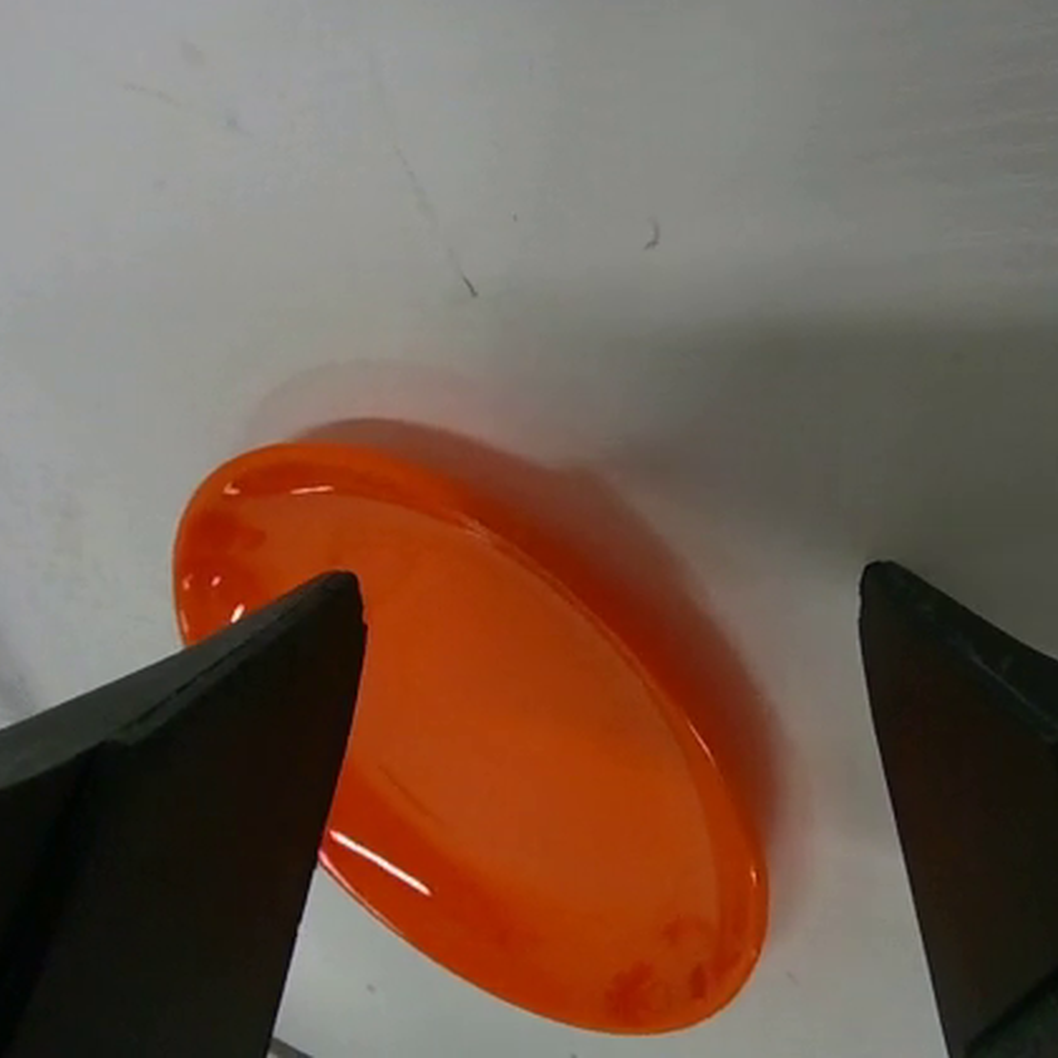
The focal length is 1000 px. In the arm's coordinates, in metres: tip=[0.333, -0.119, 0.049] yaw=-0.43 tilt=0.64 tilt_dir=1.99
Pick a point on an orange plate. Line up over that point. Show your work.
Orange plate: pixel (542, 824)
Spot straight below the gripper: (684, 517)
Offset right in the picture ≈ -0.038 m
Offset up in the picture ≈ -0.093 m
Picture right, in the arm's axes = (cos(yaw), sin(yaw)) = (cos(-0.43), sin(-0.43)) = (0.909, -0.417)
Picture up, in the arm's axes = (-sin(yaw), cos(yaw)) = (0.417, 0.909)
Move = offset right * picture right + offset up * picture up = -0.038 * (0.909, -0.417) + (-0.093) * (0.417, 0.909) = (-0.073, -0.069) m
Goal = tip + move = (0.333, -0.119) + (-0.073, -0.069) = (0.260, -0.188) m
Distance to move = sqrt((-0.073)^2 + (-0.069)^2) = 0.100 m
Already lined up (within 0.02 m)? 0.100 >= 0.02, so no
